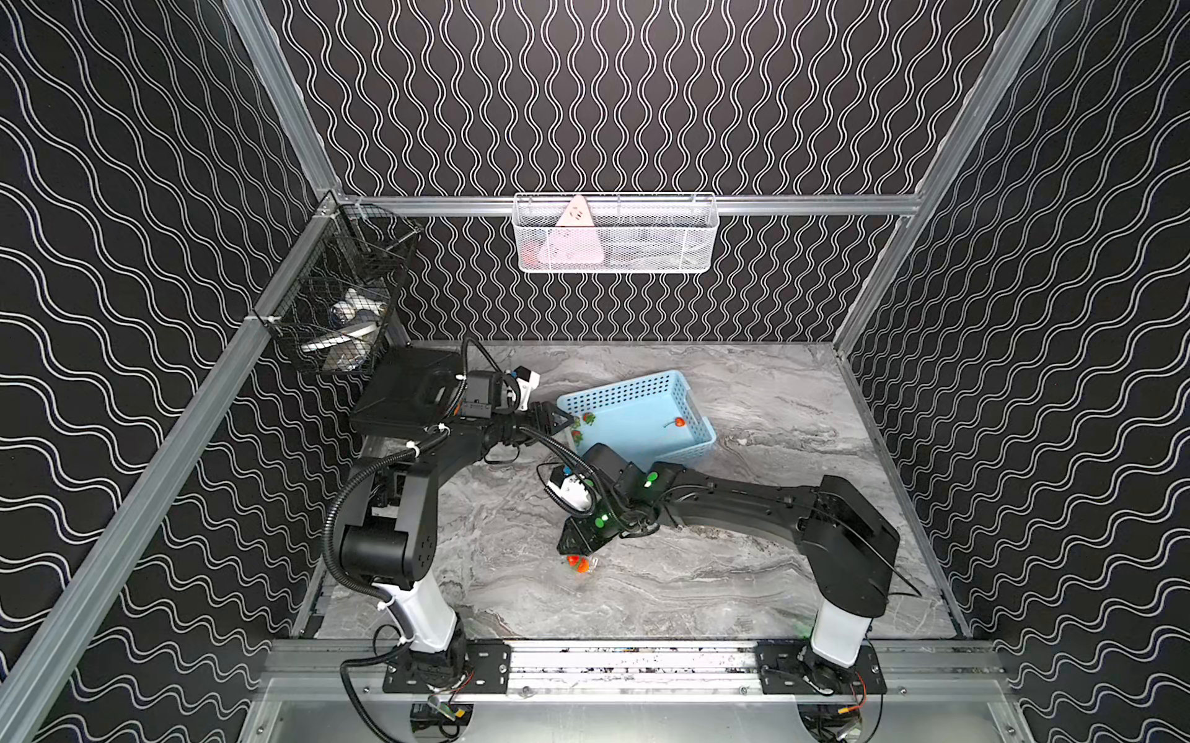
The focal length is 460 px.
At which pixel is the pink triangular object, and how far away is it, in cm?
(574, 239), 87.4 cm
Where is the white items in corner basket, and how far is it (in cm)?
(356, 317), 88.2 cm
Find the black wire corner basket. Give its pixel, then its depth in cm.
(344, 277), 102.5 cm
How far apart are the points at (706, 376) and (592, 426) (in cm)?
32.4
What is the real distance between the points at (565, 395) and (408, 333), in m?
0.521
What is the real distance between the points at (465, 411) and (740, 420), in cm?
63.5
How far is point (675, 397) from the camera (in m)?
1.087
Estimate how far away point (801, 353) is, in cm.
121.2
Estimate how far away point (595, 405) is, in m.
1.062
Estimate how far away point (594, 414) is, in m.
1.062
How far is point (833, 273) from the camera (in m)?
1.108
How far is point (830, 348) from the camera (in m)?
1.231
